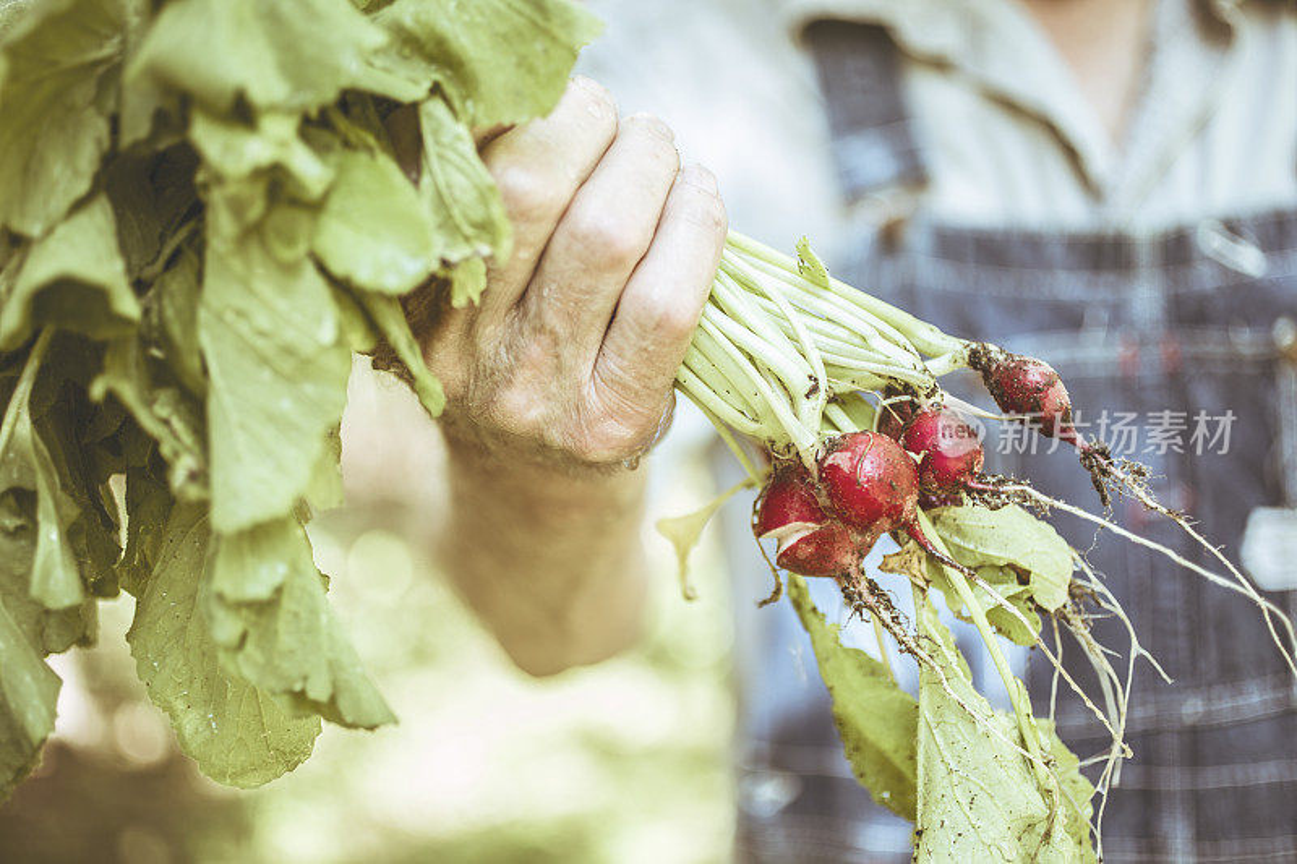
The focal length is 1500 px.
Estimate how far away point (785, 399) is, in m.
0.45
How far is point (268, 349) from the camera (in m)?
0.35
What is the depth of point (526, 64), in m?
0.39
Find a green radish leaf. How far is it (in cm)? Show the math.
Position in the image: (266, 367)
Opposite edges: (260, 522), (276, 208)
Apparent span = √((276 - 260)² + (522 - 208)²) = 314 px
Physical span ≈ 7.4 cm
Distance from the camera = focal length · physical span / apparent span = 1500 · 7.4 / 314 = 35.4 cm
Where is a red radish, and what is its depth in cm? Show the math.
Position in the image: (874, 488)
Opposite edges: (835, 438), (960, 568)
Apparent span = √((960 - 835)² + (568 - 438)²) = 180 px
Physical span ≈ 5.2 cm
Distance from the camera = focal length · physical span / apparent span = 1500 · 5.2 / 180 = 43.3 cm
